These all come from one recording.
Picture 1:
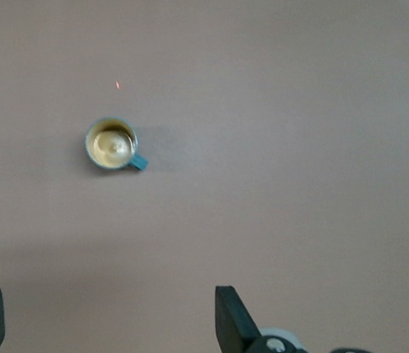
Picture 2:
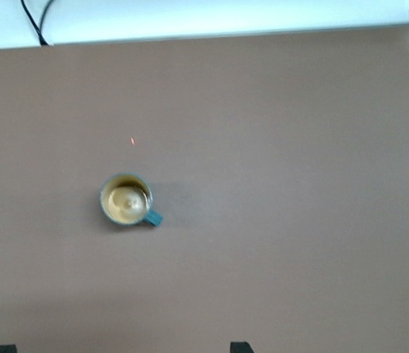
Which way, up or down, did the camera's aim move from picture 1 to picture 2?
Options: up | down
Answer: up
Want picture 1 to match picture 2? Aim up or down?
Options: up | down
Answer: up
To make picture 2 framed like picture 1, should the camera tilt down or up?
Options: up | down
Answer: down
